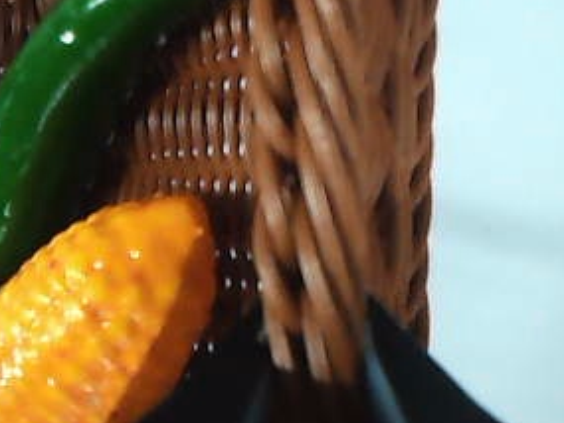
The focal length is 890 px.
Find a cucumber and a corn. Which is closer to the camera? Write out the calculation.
Cucumber: pixel (54, 123), depth ≈ 20.7 cm
Corn: pixel (54, 360), depth ≈ 16.2 cm
Compare the depths: 16.2 < 20.7
Closer to the camera: corn
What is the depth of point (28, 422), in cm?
16.1
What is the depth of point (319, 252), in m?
0.110
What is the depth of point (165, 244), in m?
0.173
